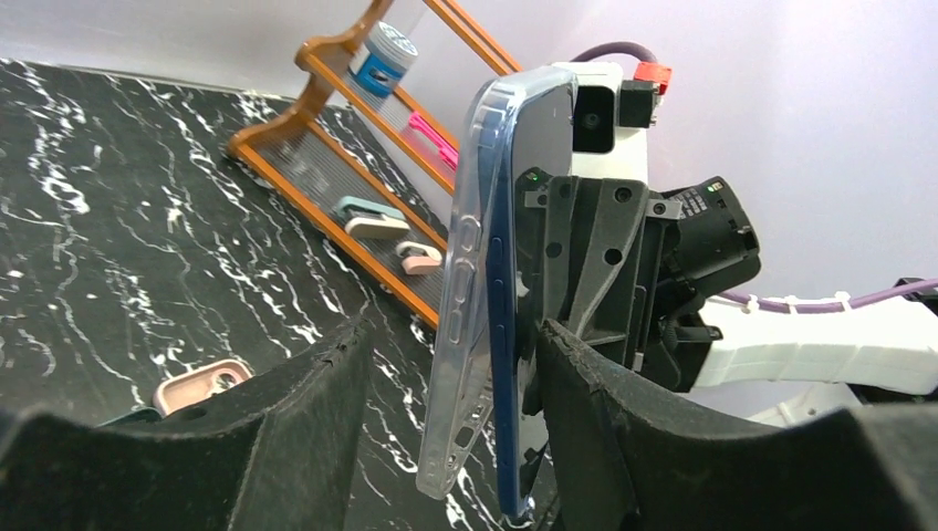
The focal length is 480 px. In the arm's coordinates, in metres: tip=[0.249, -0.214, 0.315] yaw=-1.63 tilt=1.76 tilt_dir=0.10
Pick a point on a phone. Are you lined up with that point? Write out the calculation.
Phone: at (503, 332)
Going straight down, the gripper lands: below the picture
Error right in the picture: about 0.007 m
Error up in the picture: about -0.012 m, after correcting for the viewing angle (in raw pixels, the point is above the landing spot)
Picture right, in the arm's axes = (cos(yaw), sin(yaw)) = (cos(-1.63), sin(-1.63)) = (-0.059, -0.998)
Picture up, in the arm's axes = (-sin(yaw), cos(yaw)) = (0.998, -0.059)
Move = error right * picture right + error up * picture up = 0.007 * (-0.059, -0.998) + (-0.012) * (0.998, -0.059) = (-0.012, -0.006) m
New position = tip + move = (0.249, -0.214) + (-0.012, -0.006) = (0.237, -0.220) m
Length of the move = sqrt((-0.012)^2 + (-0.006)^2) = 0.013 m
Lined up (within 0.02 m)? 0.013 < 0.02, so yes
